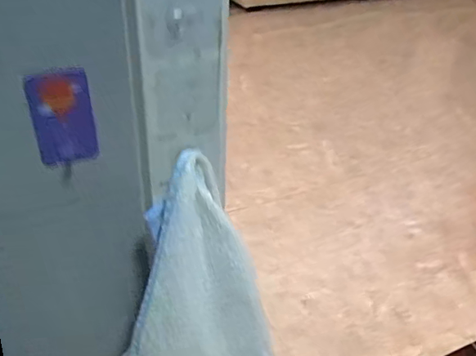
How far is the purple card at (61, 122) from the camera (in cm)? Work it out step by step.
Opposite edges: (52, 71), (70, 162)
Actual size: about 6.4 cm
Apparent size = sqrt((70 - 52)^2 + (162 - 71)^2) = 93 px
Focal length: about 500 px
Depth = focal length * actual size / apparent size = 500 * 6.4 / 93 = 34.4 cm
